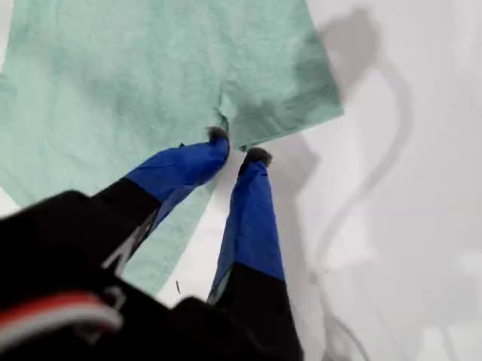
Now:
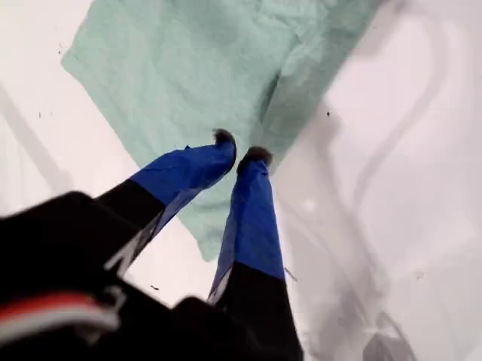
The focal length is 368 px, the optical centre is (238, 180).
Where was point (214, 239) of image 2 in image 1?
hidden
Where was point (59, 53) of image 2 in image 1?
out of view
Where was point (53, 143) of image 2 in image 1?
out of view
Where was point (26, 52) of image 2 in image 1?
out of view
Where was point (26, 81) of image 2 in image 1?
out of view
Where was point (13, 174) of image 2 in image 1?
out of view
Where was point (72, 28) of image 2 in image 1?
out of view
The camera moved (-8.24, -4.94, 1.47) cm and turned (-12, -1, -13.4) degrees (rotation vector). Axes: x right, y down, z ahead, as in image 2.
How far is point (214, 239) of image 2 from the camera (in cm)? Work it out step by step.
In image 1: hidden, so can't triangulate
Depth by eye ≈ 35.0 cm
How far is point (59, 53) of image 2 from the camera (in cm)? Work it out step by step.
In image 1: out of view, so can't triangulate
Depth by eye ≈ 39.2 cm
